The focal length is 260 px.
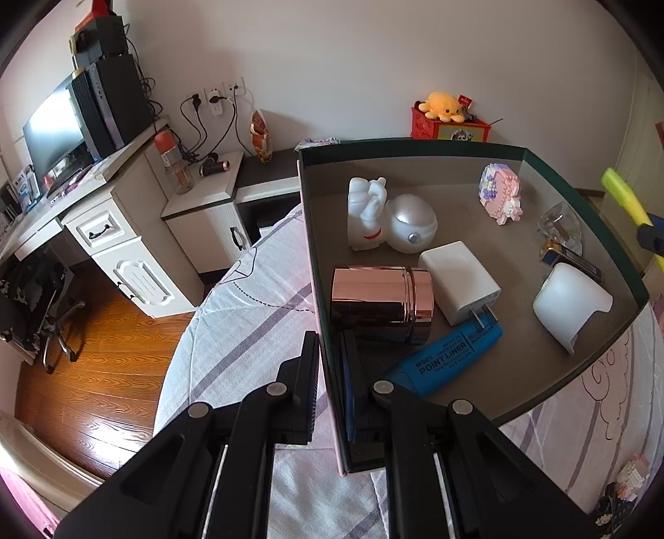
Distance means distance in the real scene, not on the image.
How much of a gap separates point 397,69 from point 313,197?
41.65 inches

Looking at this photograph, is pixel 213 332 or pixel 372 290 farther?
pixel 213 332

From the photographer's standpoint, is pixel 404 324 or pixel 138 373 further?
pixel 138 373

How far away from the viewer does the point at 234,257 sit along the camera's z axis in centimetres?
103.1

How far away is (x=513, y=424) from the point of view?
0.345 ft

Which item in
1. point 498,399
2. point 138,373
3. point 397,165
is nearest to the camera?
point 498,399

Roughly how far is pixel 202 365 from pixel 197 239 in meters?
0.901

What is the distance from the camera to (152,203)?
747mm

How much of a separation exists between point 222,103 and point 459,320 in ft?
3.750

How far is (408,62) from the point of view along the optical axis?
79.6cm

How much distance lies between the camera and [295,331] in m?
0.163

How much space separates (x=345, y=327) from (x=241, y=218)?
0.852 metres

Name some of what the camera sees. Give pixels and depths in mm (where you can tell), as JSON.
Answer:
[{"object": "blue highlighter", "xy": [446, 358], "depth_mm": 127}, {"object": "rose metal can", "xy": [381, 300], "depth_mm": 123}, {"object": "pink box", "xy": [321, 316], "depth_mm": 110}, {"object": "white charger", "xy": [458, 277], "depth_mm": 148}, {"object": "monitor", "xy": [54, 137]}, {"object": "striped sheet", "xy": [250, 316], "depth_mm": 173}]

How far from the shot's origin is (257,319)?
0.171 metres

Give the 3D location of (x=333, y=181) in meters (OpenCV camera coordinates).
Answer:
(0.007, -0.088, 0.234)

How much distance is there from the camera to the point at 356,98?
36.47 inches

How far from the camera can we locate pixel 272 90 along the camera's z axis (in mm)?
852

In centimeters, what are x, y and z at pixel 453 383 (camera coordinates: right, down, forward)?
(7.6, 6.6, 12.8)
